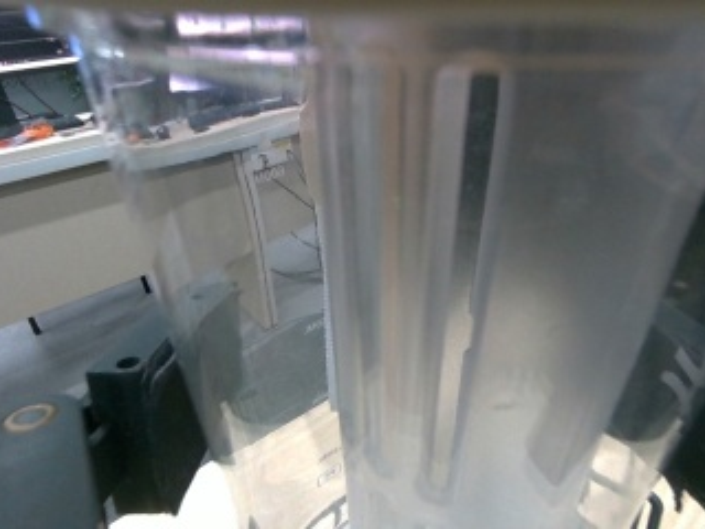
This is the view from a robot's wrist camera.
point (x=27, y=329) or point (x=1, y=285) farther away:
Point (x=27, y=329)
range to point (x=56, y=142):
3.9 feet
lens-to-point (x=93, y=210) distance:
4.2 feet
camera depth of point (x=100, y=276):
4.4 feet
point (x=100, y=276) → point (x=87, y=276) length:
0.1 feet
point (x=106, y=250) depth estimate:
4.4 feet
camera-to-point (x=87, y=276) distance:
4.4 feet
